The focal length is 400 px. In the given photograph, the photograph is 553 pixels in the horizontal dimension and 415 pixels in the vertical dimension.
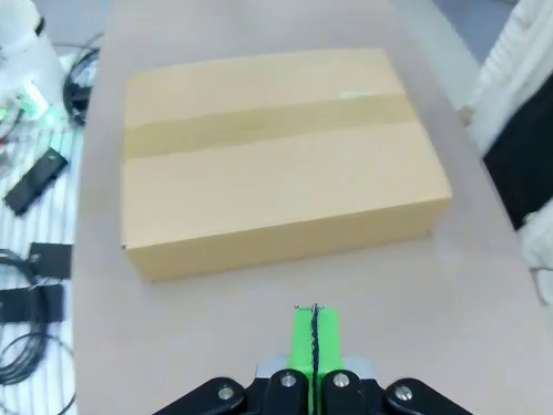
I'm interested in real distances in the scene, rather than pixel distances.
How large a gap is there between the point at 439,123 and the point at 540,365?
393mm

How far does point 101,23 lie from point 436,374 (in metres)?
2.400

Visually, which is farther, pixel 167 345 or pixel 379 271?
pixel 379 271

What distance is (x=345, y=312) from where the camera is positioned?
1.466ft

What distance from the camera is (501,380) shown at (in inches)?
15.80

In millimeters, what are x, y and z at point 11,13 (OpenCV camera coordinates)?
(-471, -344, 540)

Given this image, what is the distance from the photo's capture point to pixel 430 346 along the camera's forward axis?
1.396 ft

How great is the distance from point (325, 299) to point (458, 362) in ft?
0.588

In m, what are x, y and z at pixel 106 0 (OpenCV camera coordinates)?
(-1.087, -1.319, 2.163)

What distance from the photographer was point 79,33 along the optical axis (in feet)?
6.558

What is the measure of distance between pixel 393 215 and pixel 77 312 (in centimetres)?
38.6

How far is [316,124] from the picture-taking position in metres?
0.443

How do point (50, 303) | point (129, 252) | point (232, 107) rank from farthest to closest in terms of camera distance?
point (50, 303) → point (232, 107) → point (129, 252)

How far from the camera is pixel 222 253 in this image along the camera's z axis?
0.417 meters

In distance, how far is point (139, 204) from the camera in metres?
0.389

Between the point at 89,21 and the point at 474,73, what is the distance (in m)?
2.255

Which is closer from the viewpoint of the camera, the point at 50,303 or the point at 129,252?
the point at 129,252

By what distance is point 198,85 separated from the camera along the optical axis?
0.474m

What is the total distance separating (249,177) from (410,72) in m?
0.411

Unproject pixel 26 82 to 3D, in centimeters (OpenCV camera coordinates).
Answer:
(-51.4, -25.8, 68.3)

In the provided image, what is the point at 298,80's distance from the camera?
48.0 centimetres

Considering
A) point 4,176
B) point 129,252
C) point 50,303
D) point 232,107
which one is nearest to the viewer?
point 129,252

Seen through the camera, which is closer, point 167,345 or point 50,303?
point 167,345
